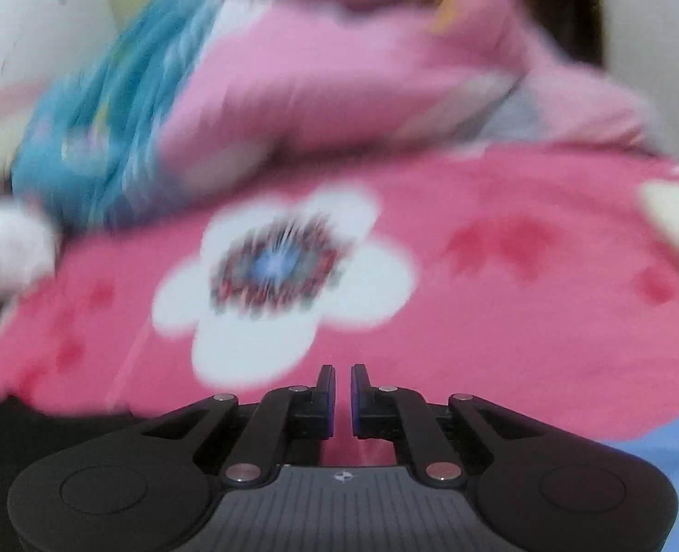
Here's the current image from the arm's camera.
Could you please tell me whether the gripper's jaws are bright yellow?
No, the gripper's jaws are black.

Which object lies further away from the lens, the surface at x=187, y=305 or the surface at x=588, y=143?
The surface at x=588, y=143

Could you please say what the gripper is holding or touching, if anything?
The gripper doesn't appear to be holding anything, as there is an empty gap between its jaw tips.

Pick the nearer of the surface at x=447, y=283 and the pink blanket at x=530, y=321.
The pink blanket at x=530, y=321

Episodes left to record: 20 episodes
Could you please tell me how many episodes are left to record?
There are 20 episodes left to record.

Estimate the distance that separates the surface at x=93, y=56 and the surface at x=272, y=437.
93.3 cm

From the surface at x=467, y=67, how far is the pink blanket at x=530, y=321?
37.2 cm

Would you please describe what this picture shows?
A black two-jawed gripper is in front of a pink sheet or cover with a large white flower design, with crumpled pink and blue bedding behind it.

